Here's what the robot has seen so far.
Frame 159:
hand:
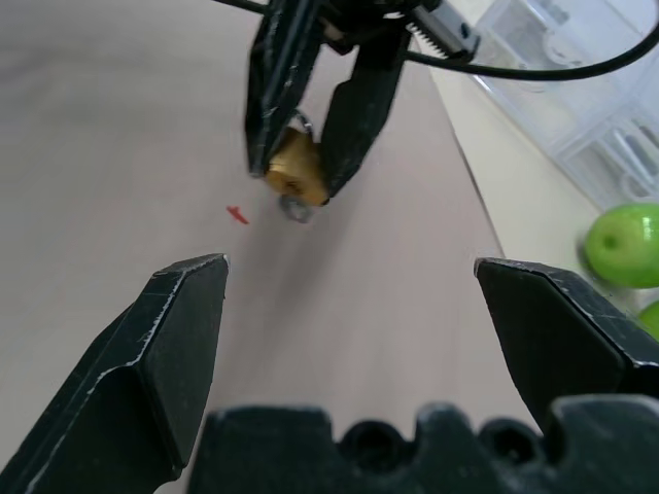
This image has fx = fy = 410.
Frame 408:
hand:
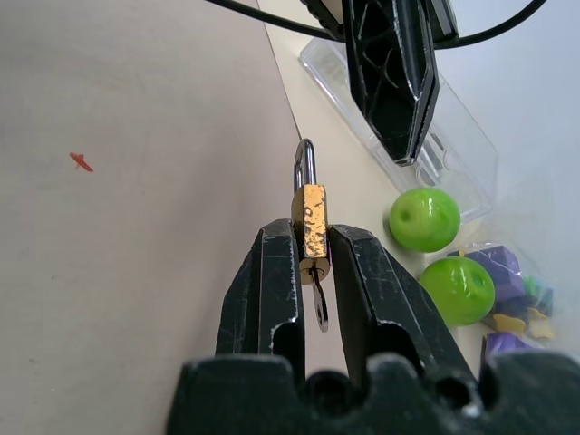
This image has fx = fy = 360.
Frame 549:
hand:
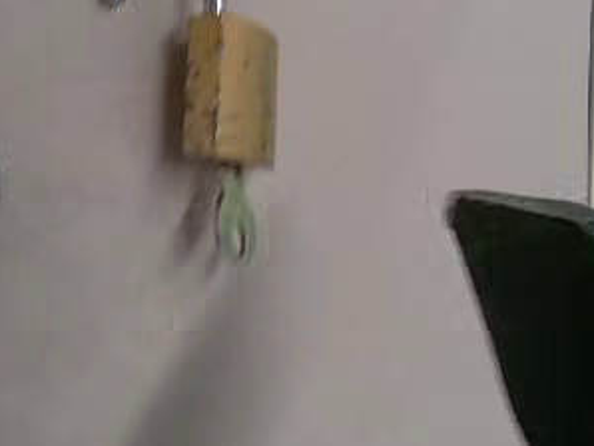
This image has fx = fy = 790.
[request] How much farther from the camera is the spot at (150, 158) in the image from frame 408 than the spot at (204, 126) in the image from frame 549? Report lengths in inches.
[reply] 5.1 inches
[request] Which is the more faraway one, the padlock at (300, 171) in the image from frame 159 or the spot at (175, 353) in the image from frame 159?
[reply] the padlock at (300, 171) in the image from frame 159
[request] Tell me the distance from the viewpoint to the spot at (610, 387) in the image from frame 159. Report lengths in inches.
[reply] around 2.4 inches
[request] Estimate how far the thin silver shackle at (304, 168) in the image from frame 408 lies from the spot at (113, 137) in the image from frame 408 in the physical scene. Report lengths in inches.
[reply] around 6.8 inches
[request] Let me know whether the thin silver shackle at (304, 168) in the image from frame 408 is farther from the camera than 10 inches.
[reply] no
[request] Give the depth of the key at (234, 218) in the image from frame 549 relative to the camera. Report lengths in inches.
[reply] around 4.7 inches
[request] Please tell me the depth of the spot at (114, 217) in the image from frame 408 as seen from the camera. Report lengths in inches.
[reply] around 8.1 inches
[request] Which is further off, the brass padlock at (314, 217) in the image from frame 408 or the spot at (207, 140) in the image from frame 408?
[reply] the spot at (207, 140) in the image from frame 408
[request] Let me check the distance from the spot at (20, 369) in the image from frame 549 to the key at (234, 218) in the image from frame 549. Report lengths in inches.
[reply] around 1.6 inches
